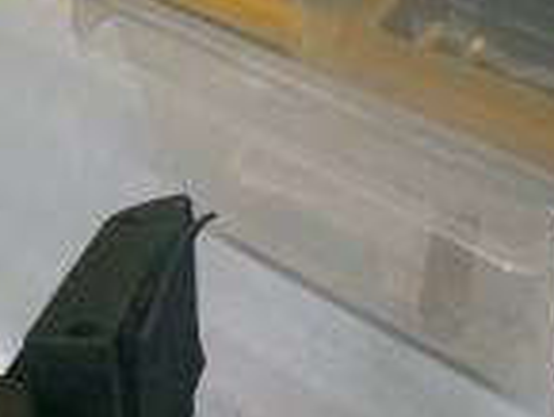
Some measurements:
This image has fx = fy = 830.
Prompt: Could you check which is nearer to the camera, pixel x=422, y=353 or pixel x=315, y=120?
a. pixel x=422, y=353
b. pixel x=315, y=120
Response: b

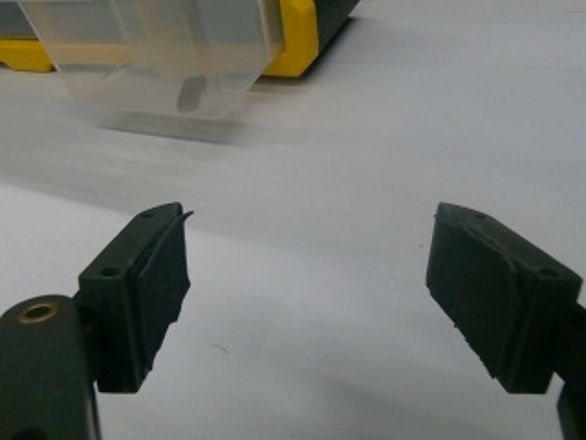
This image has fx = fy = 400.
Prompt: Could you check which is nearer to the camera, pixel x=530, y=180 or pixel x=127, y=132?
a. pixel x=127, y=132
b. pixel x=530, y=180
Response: b

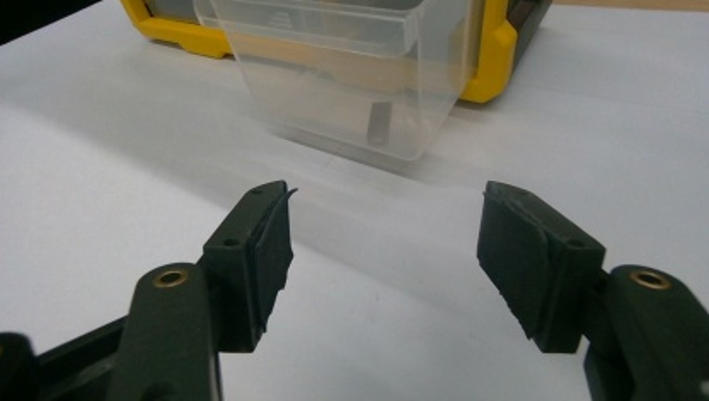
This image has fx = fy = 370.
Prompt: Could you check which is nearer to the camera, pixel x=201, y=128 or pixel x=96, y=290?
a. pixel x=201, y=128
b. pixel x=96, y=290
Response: b

